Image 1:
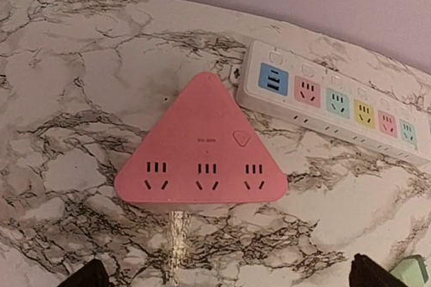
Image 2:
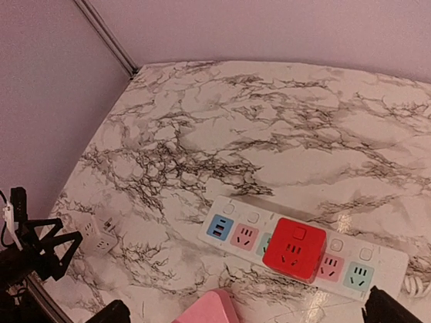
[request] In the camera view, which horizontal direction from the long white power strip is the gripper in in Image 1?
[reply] left
